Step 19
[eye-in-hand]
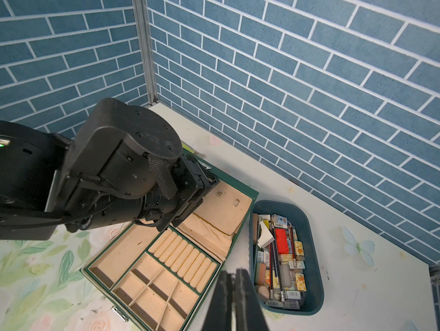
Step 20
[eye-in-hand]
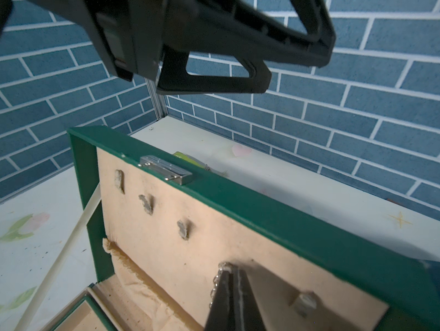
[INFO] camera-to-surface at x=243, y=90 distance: 4.8 inches
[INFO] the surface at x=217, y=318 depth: 2.4 inches
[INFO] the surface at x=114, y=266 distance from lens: 8.2 inches
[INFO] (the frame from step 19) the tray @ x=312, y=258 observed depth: 17.3 inches
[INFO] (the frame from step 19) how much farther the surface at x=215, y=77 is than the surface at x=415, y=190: 7.8 inches
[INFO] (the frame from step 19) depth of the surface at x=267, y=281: 16.6 inches
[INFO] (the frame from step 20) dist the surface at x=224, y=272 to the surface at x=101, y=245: 6.8 inches
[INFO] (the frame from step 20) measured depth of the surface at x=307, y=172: 15.9 inches
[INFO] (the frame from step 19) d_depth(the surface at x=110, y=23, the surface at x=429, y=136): 8.7 inches
